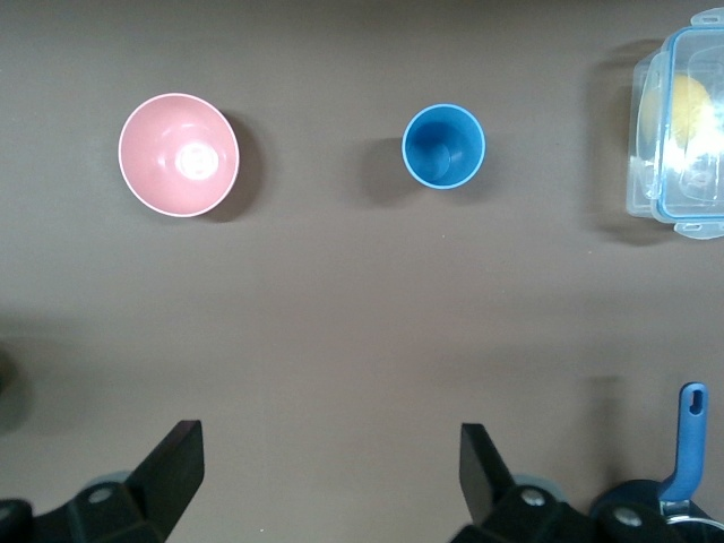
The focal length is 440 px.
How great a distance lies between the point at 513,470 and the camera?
1.944 feet

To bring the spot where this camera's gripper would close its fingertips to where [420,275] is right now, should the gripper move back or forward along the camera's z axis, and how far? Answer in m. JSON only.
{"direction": "forward", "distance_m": 0.393}

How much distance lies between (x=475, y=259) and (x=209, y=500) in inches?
19.14

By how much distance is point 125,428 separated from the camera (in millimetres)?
584

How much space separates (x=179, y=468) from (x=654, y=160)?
1.768ft

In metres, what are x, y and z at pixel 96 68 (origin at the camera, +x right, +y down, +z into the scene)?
(-0.324, -0.248, 0.524)

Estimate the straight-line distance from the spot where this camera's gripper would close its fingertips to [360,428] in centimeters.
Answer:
44.5

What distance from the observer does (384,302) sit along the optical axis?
0.56 meters

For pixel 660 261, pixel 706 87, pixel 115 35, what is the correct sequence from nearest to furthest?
1. pixel 706 87
2. pixel 115 35
3. pixel 660 261

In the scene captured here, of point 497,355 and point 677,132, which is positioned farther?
point 497,355

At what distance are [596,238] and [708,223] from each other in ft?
0.37

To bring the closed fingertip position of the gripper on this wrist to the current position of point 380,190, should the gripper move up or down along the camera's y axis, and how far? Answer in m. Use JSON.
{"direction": "up", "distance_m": 0.162}

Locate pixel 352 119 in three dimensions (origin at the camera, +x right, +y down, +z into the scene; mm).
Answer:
(-15, -187, 532)

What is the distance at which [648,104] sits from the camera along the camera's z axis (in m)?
0.48

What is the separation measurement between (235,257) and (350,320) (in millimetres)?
166

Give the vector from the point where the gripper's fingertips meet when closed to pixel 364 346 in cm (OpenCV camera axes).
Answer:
(1.1, 3.6, 40.5)

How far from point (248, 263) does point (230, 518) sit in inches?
14.13

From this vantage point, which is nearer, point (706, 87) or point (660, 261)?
point (706, 87)

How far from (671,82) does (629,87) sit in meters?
0.08

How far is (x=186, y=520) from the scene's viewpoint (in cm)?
60.3

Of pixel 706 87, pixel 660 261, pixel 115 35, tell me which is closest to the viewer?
pixel 706 87

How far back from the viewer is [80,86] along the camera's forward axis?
527 mm

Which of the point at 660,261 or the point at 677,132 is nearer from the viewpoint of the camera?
the point at 677,132

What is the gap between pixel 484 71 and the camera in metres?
0.53

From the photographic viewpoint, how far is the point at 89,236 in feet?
1.80

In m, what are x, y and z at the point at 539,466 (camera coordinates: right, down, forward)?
(0.237, 0.264, 0.592)

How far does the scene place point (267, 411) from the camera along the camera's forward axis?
0.58 m
